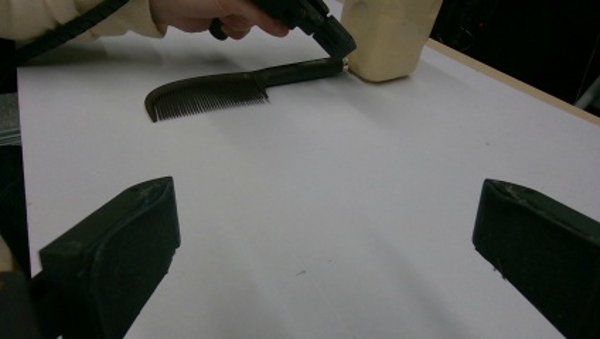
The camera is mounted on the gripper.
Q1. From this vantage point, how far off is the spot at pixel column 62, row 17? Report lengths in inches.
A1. About 11.0 in from the camera.

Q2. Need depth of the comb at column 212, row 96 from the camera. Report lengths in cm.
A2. Looks like 28.9 cm.

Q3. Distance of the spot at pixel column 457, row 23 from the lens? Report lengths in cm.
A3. The depth is 156.1 cm.

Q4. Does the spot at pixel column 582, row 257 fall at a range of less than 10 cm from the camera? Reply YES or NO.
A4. YES

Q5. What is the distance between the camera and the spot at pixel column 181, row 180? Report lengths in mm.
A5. Depth: 211 mm.

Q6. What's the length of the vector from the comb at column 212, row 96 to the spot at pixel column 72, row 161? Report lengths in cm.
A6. It's about 12.5 cm.

